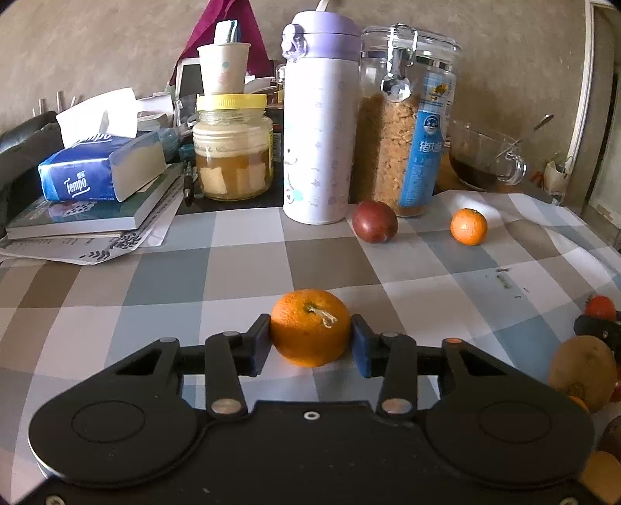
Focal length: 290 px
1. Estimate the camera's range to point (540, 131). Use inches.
Point (540, 131) sits about 57 inches away.
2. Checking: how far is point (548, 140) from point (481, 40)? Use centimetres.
~96 centimetres
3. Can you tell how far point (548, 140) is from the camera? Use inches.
Estimated at 59 inches.
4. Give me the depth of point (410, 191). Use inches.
Around 11 inches.
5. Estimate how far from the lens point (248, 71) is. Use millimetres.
Its depth is about 554 millimetres.
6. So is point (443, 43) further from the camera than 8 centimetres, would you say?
yep
